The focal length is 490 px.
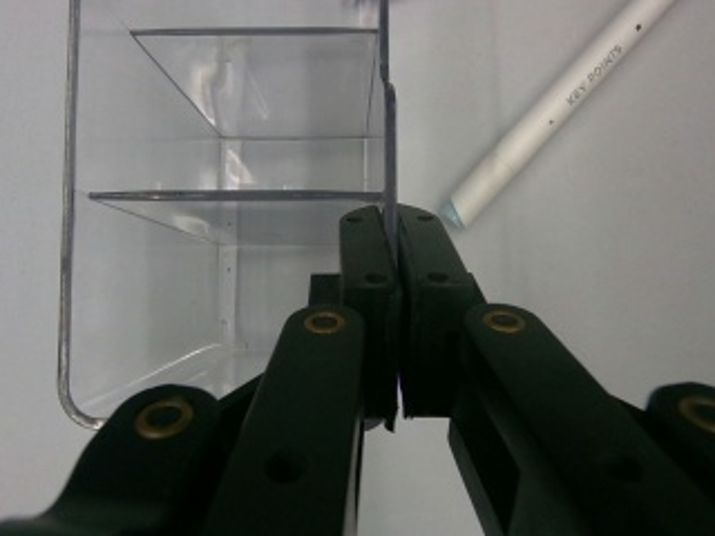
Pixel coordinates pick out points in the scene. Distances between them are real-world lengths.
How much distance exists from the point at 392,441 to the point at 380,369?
0.12m

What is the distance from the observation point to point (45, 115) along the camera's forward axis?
213 mm

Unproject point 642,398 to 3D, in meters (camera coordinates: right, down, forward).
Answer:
(0.105, 0.048, 0.179)

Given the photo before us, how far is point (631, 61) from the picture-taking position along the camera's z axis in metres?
0.19

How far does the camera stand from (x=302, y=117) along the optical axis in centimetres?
19.5

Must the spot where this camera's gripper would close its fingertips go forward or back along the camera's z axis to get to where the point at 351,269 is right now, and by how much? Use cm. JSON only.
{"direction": "back", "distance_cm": 2.5}

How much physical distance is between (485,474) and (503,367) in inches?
0.71

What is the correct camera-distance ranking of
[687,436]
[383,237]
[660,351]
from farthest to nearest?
1. [660,351]
2. [383,237]
3. [687,436]

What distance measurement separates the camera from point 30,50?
8.53 inches

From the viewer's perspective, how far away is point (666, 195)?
0.601 feet

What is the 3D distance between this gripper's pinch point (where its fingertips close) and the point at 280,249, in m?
0.10

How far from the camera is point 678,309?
0.18 m

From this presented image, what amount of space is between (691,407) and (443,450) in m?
0.13

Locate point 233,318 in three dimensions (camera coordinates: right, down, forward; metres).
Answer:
(-0.051, 0.020, 0.197)

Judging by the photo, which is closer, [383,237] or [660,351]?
[383,237]

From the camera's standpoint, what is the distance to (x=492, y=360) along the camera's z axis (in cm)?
6.8

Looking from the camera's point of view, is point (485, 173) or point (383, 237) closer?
point (383, 237)

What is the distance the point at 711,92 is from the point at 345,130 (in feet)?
0.46

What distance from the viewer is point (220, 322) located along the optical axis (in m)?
0.20

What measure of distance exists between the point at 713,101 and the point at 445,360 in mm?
176

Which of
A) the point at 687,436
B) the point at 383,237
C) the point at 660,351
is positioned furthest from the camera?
the point at 660,351

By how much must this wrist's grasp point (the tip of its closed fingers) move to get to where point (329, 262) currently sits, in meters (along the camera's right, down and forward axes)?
(-0.020, -0.004, 0.083)

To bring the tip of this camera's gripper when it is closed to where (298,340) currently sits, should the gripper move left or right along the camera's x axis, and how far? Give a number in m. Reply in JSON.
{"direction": "left", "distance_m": 0.017}

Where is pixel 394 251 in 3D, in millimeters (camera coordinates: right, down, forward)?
(7, -3, 96)

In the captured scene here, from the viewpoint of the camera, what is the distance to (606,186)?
186 millimetres

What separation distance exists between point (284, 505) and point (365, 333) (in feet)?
0.10

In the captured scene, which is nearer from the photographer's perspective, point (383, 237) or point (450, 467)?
point (383, 237)
